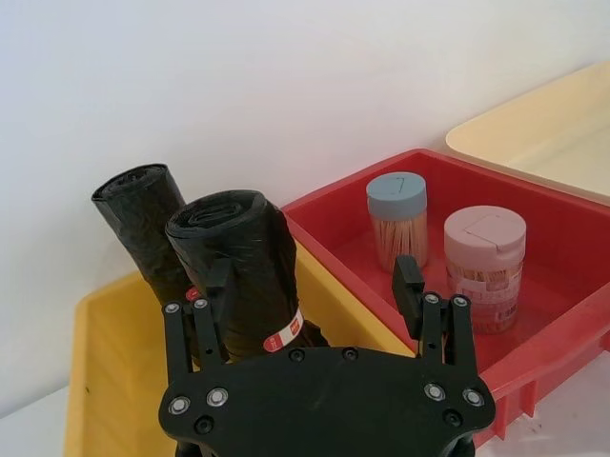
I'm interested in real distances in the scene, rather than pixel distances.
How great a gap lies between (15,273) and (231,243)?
226 millimetres

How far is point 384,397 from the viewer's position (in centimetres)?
10.6

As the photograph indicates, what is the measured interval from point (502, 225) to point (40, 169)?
1.021 ft

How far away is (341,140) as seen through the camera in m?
0.37

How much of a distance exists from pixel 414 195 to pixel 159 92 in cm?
20.8

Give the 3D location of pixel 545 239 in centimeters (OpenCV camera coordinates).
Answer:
(19.1, 0.8, 29.4)

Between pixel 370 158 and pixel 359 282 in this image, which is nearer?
pixel 359 282

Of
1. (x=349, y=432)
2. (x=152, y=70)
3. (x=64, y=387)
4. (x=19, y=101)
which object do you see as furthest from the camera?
(x=64, y=387)

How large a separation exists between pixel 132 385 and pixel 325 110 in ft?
0.94

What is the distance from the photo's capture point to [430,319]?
0.14 meters

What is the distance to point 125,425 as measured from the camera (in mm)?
252

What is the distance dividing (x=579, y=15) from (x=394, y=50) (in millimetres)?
280

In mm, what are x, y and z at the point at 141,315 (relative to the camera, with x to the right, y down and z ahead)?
(-144, 76, 330)

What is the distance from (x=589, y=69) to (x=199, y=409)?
60.6cm

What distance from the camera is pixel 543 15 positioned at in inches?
16.82

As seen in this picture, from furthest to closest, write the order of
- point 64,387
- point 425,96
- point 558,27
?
1. point 558,27
2. point 425,96
3. point 64,387

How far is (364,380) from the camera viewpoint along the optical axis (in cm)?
11.1

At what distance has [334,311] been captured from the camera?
9.63 inches

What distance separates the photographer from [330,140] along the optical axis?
361 mm

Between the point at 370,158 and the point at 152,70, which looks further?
the point at 370,158

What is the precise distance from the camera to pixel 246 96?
1.015ft

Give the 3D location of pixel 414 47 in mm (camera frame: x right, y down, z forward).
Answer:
(108, -180, 366)

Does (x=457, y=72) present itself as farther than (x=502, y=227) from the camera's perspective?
Yes
